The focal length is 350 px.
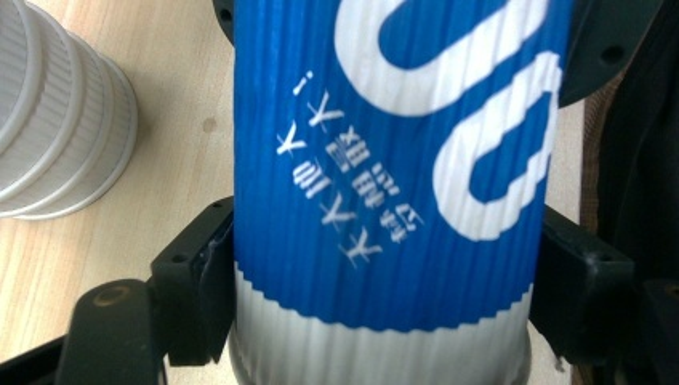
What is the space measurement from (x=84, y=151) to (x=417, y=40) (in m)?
0.132

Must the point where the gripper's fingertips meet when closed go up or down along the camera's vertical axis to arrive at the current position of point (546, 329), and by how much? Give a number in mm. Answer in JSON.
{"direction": "down", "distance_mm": 21}

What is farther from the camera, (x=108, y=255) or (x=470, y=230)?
(x=108, y=255)

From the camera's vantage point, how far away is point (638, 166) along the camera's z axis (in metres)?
0.157

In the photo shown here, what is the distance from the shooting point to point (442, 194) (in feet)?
0.155

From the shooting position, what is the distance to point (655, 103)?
166 mm

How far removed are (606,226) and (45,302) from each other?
0.240m

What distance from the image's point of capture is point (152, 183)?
14.6cm

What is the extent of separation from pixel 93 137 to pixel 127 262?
0.168ft

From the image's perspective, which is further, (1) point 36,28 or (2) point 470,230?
(1) point 36,28

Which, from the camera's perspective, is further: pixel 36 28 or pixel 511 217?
pixel 36 28

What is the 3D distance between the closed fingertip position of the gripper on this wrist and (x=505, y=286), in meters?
0.062

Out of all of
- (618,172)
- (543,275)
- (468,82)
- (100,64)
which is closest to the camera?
(468,82)

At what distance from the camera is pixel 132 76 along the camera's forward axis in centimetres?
15.4

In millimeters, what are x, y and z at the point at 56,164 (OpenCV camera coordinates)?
(-97, -10, 118)

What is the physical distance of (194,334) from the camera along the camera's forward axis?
64 millimetres

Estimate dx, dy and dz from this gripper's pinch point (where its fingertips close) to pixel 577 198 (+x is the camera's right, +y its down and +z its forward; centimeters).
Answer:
(7.8, -0.5, 1.4)

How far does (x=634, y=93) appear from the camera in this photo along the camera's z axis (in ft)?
0.551

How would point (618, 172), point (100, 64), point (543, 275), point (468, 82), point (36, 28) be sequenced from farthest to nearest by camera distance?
point (618, 172), point (100, 64), point (36, 28), point (543, 275), point (468, 82)

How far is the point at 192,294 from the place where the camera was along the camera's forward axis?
2.39 inches

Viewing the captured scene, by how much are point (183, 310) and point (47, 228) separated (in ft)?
0.418

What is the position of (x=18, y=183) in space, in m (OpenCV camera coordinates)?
(-0.105, -0.003, 0.112)

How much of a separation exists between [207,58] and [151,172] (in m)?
0.055

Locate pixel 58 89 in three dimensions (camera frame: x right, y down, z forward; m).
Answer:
(-0.091, -0.033, 0.111)

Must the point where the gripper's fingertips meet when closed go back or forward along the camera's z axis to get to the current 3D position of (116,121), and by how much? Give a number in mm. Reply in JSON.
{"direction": "forward", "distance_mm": 24}

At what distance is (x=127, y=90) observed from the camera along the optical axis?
146mm

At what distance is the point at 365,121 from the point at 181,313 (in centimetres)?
4.8
